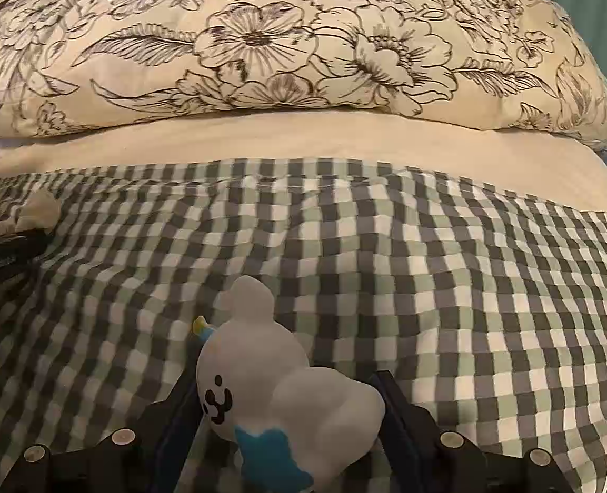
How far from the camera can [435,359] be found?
4.69 inches

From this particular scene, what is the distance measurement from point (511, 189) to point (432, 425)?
21.1 cm

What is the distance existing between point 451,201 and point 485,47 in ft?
0.691

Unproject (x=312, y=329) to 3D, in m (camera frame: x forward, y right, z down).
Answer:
(0.134, 0.004, 0.035)

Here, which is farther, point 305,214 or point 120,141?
point 120,141

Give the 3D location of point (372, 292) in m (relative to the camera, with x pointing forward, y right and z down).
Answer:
(0.142, 0.031, 0.020)

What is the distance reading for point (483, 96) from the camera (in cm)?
25.8

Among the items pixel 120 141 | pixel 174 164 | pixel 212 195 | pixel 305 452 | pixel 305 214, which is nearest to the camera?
pixel 305 452

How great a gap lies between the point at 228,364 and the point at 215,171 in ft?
0.521

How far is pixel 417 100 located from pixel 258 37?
0.152 meters

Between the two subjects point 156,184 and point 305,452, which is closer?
point 305,452

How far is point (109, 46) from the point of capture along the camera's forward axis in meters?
0.227

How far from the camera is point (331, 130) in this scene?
26.1 centimetres

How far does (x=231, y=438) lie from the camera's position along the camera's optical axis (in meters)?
0.079

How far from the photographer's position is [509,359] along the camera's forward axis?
0.382 ft

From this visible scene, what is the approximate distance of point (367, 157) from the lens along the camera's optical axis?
230 mm

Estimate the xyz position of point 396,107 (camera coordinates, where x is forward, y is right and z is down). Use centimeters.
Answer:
(28.0, 8.8, -13.4)

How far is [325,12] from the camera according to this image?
0.233 meters

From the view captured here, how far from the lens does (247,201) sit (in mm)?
187

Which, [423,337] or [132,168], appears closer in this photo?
[423,337]

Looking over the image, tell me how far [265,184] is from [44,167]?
0.255m

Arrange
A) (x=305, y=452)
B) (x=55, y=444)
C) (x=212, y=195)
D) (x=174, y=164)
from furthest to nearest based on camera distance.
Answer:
(x=174, y=164) > (x=212, y=195) > (x=55, y=444) > (x=305, y=452)

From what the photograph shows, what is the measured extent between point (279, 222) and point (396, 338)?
3.36 inches
